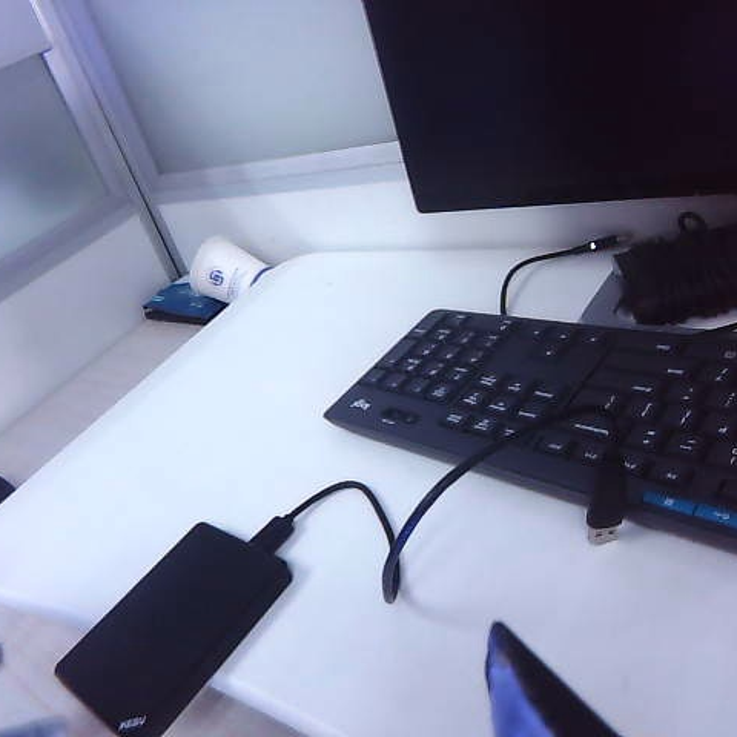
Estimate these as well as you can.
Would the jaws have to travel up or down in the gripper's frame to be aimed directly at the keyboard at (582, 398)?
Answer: Down
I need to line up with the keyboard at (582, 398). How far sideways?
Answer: 173 mm right
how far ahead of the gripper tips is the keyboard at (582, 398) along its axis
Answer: Approximately 271 mm
